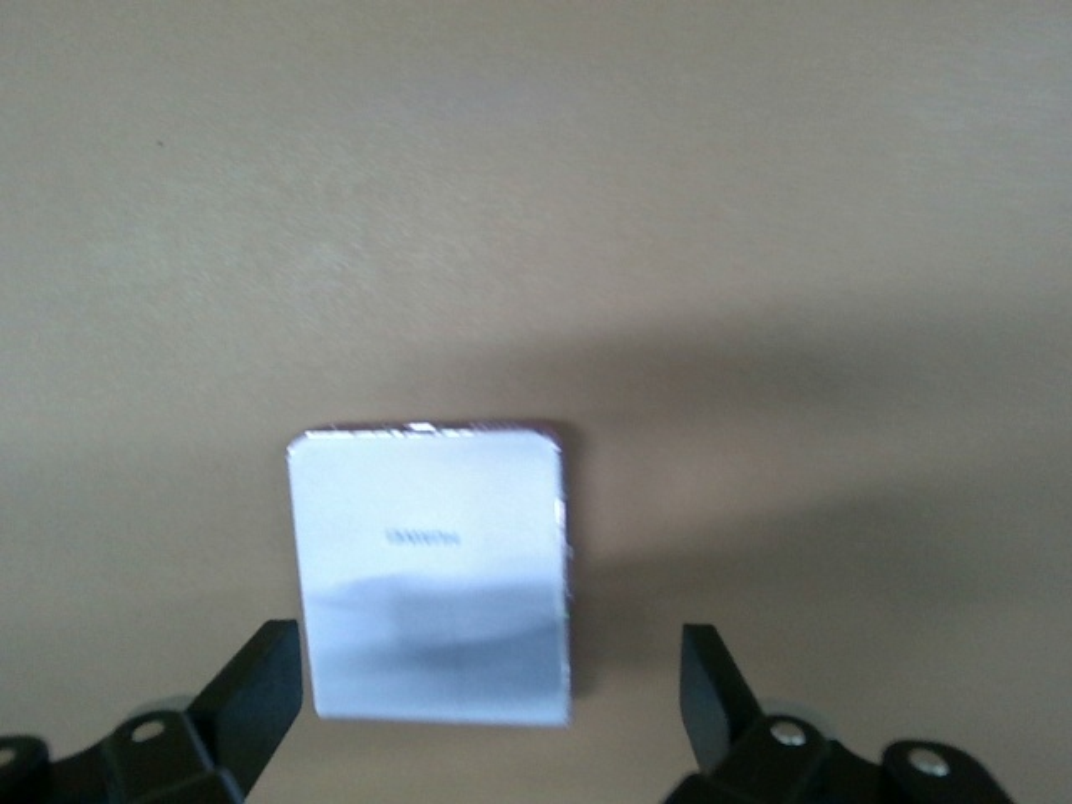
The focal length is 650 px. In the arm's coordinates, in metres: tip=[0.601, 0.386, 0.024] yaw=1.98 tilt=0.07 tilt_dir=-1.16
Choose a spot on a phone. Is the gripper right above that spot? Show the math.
Phone: at (432, 570)
Going straight down, the gripper lands at: (504, 615)
Offset right in the picture ~ -0.020 m
Offset up in the picture ~ 0.013 m
Picture right, in the arm's axes = (cos(yaw), sin(yaw)) = (cos(1.98), sin(1.98)) = (-0.398, 0.917)
Picture up, in the arm's axes = (-sin(yaw), cos(yaw)) = (-0.917, -0.398)
Move = offset right * picture right + offset up * picture up = -0.020 * (-0.398, 0.917) + 0.013 * (-0.917, -0.398) = (-0.004, -0.024) m
New position = tip + move = (0.601, 0.386) + (-0.004, -0.024) = (0.597, 0.362) m
Length of the move = sqrt((-0.004)**2 + (-0.024)**2) = 0.024 m
Lined up (within 0.02 m)? 0.024 >= 0.02, so no
